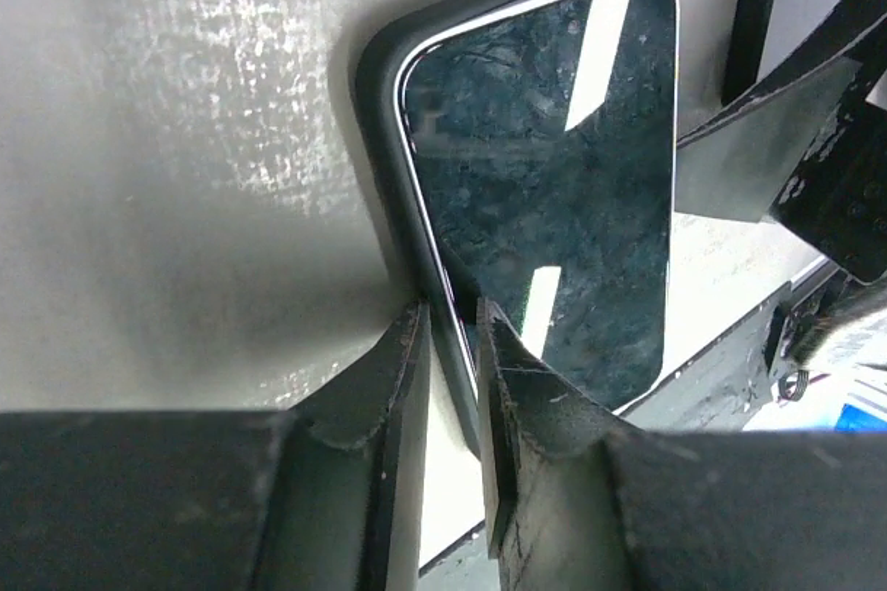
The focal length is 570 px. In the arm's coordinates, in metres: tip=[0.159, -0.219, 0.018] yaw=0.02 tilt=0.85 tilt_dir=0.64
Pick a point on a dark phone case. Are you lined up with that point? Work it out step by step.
Dark phone case: at (385, 53)
Spot straight below the gripper: (452, 315)
Offset right in the picture ≈ -0.019 m
Offset up in the picture ≈ 0.067 m
Picture right, in the arm's axes = (cos(yaw), sin(yaw)) = (cos(0.02), sin(0.02)) = (1.000, 0.020)
Picture up, in the arm's axes = (-sin(yaw), cos(yaw)) = (-0.020, 1.000)
Move = offset right * picture right + offset up * picture up = -0.019 * (1.000, 0.020) + 0.067 * (-0.020, 1.000) = (-0.020, 0.067) m
New position = tip + move = (0.159, -0.219) + (-0.020, 0.067) = (0.139, -0.152) m
Distance to move = sqrt((-0.020)^2 + 0.067^2) = 0.070 m
Lined up (within 0.02 m)? 0.070 >= 0.02, so no
